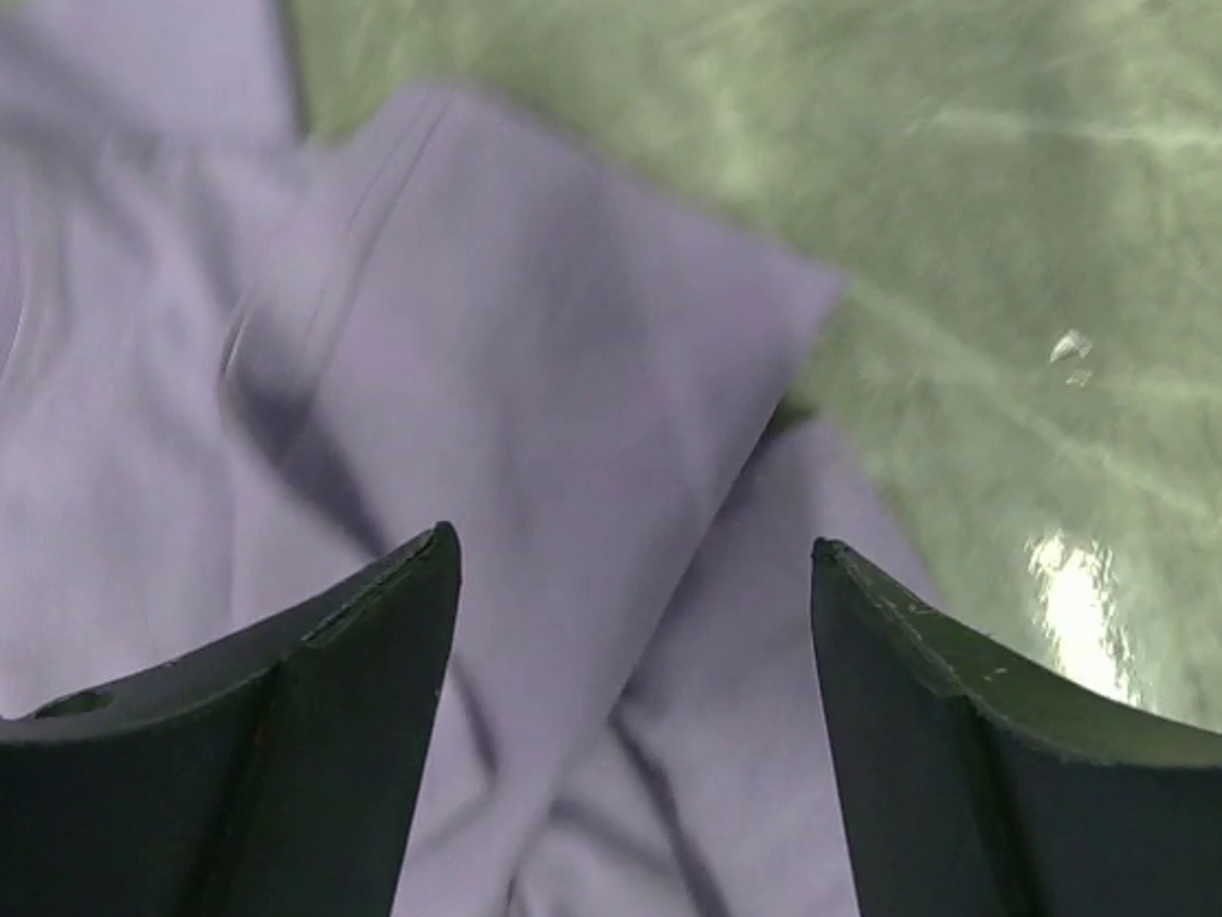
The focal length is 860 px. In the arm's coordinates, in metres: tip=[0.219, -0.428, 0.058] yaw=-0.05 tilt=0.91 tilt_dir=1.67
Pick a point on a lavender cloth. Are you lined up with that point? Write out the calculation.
Lavender cloth: pixel (262, 355)
Spot straight below the gripper: (678, 537)
Offset right in the picture: about -0.102 m
Offset up in the picture: about 0.042 m
Picture right, in the arm's axes = (cos(yaw), sin(yaw)) = (cos(-0.05), sin(-0.05)) = (0.999, -0.050)
Picture up, in the arm's axes = (-sin(yaw), cos(yaw)) = (0.050, 0.999)
Move = offset right * picture right + offset up * picture up = -0.102 * (0.999, -0.050) + 0.042 * (0.050, 0.999) = (-0.100, 0.047) m
New position = tip + move = (0.219, -0.428) + (-0.100, 0.047) = (0.119, -0.381) m
Length of the move = sqrt((-0.100)^2 + 0.047^2) = 0.110 m
Lined up (within 0.02 m)? 0.110 >= 0.02, so no
